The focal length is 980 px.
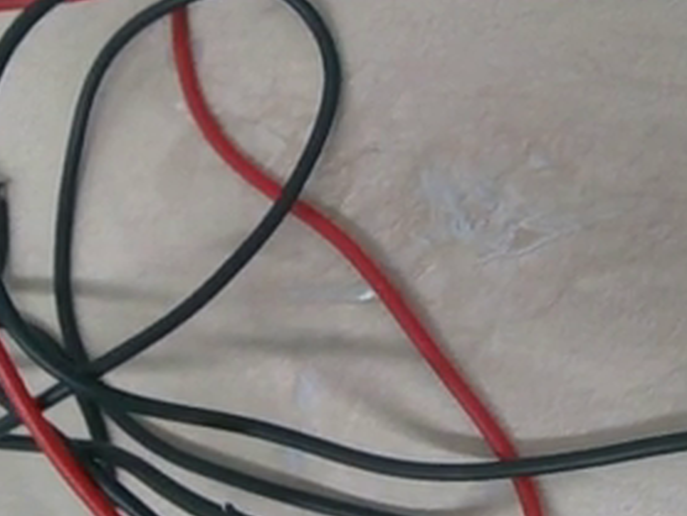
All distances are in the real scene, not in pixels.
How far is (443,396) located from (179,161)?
7.6 centimetres

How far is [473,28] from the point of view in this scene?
0.591 feet

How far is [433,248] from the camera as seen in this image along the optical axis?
18.3cm

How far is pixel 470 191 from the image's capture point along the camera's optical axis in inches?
7.07

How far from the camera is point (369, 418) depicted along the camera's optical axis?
0.188m

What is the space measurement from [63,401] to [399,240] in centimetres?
8.8

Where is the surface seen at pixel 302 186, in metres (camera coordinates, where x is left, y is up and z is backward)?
(0.008, 0.014, -0.190)

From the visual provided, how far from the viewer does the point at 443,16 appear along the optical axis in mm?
183

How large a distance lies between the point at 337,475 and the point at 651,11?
104 mm

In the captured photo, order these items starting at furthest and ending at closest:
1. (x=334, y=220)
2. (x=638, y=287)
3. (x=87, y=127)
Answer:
(x=87, y=127)
(x=334, y=220)
(x=638, y=287)

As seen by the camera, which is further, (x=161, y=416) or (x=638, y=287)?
(x=161, y=416)

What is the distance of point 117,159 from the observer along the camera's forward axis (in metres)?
0.217

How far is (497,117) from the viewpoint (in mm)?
177

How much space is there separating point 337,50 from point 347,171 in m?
0.024

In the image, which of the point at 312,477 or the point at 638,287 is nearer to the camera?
the point at 638,287

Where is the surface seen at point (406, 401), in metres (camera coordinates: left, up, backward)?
(-0.012, -0.027, -0.184)

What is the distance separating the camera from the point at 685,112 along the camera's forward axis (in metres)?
0.162

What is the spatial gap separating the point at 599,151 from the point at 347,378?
0.213ft

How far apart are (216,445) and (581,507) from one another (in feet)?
0.250

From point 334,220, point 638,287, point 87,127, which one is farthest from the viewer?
point 87,127

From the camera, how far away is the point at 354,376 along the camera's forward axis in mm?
189

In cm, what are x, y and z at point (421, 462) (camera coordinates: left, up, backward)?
(-1.5, -3.8, -18.1)

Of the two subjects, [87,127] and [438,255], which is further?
[87,127]
